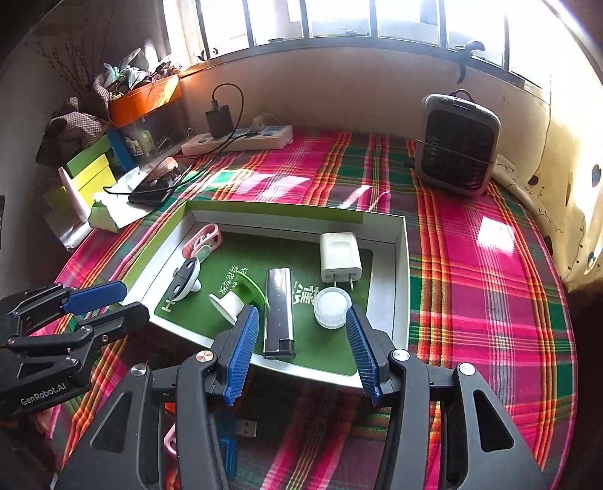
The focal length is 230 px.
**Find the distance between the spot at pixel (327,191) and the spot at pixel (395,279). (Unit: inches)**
~5.9 inches

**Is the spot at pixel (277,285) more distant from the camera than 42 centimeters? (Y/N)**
N

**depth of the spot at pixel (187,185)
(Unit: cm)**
The depth is 35.2 centimeters.

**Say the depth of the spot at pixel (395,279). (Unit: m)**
0.189 meters, roughly.

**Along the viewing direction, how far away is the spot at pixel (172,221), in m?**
Roughly 0.234 meters from the viewpoint.

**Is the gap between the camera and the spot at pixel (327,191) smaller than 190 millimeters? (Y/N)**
N

